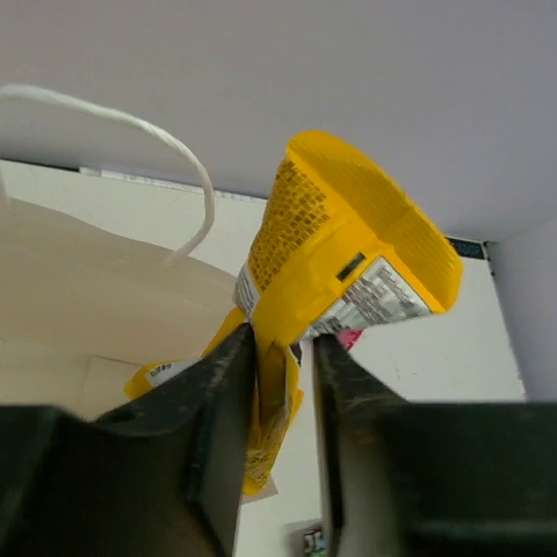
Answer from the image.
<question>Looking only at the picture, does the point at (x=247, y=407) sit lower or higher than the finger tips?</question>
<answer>In the picture, the point at (x=247, y=407) appears lower than the finger tips.</answer>
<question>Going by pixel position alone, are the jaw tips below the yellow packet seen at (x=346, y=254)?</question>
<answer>Yes.</answer>
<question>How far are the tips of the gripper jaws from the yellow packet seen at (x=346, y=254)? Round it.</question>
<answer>Close to 4 cm.</answer>
